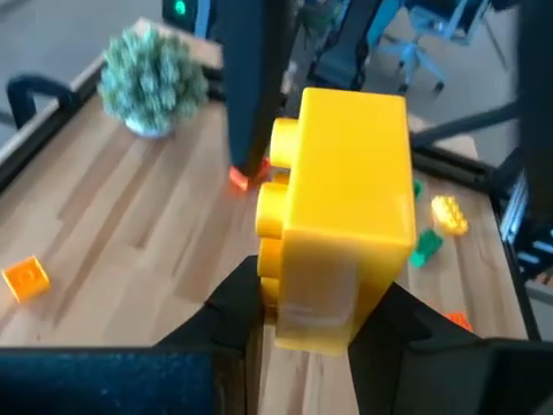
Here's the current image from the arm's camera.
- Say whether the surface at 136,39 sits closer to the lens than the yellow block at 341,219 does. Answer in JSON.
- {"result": false}
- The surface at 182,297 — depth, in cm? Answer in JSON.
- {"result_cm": 43.3}
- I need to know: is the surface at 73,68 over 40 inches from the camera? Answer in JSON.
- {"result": true}
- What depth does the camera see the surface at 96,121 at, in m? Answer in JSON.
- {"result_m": 0.570}
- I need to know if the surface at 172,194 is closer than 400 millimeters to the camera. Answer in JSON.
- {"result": false}
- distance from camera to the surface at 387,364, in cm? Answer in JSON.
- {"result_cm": 6.8}
